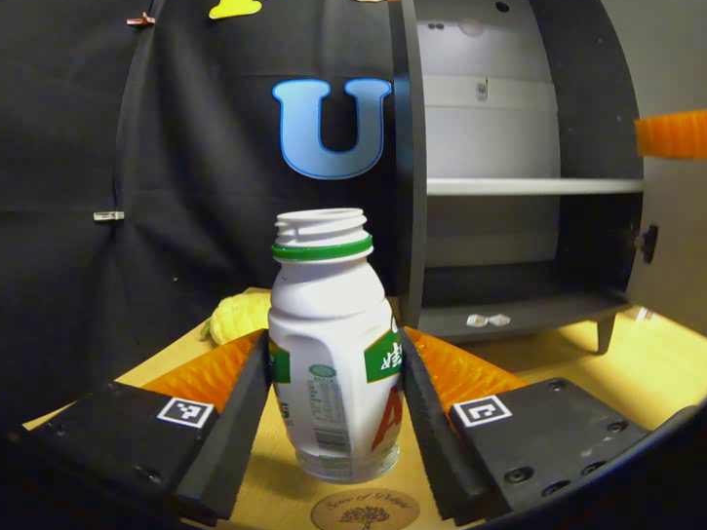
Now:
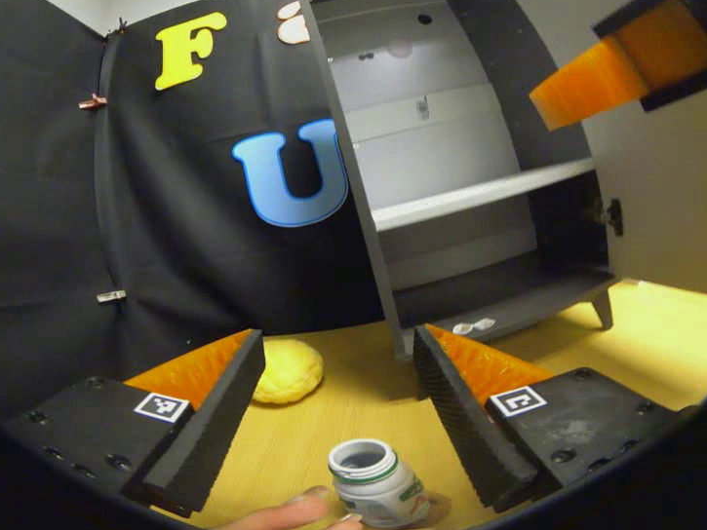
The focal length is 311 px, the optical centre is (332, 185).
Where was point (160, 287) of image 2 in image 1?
[162, 215]
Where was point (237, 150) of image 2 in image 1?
[278, 90]
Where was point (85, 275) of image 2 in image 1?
[87, 189]
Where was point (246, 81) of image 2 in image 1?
[303, 26]
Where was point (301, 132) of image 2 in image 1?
[348, 86]
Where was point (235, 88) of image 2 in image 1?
[290, 31]
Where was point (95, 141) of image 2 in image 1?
[133, 57]
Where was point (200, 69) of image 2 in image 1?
[259, 6]
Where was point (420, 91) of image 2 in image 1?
[483, 73]
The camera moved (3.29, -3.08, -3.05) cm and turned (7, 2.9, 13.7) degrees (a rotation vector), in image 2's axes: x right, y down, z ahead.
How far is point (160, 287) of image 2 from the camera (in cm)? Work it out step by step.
In image 1: (162, 215)
Lens distortion: too large to triangulate
Depth ~ 81.7 cm
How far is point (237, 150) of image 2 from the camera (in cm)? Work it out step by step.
In image 1: (278, 90)
Lens distortion: too large to triangulate
Depth ~ 87.7 cm
